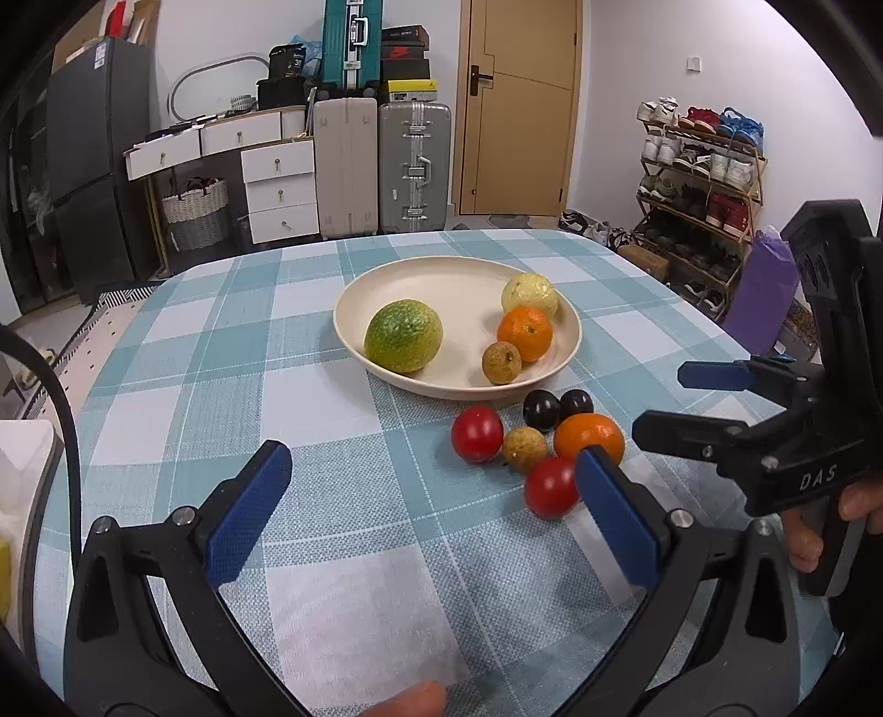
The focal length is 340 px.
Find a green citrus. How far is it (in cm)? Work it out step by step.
Location: (403, 335)
Endpoints: (389, 370), (419, 300)
Apparent size = √((419 - 389)² + (370 - 300)²) = 76 px
Actual size ≈ 5.2 cm
Depth = focal length · actual size / apparent size = 340 · 5.2 / 76 = 23.3 cm
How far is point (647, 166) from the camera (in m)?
1.507
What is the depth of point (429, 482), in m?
0.180
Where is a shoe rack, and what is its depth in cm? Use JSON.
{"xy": [701, 182], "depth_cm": 118.8}
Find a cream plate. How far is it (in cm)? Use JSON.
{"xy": [442, 282], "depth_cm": 36.1}
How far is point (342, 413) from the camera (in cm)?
21.9
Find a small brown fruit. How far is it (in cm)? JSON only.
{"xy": [501, 362], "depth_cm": 22.4}
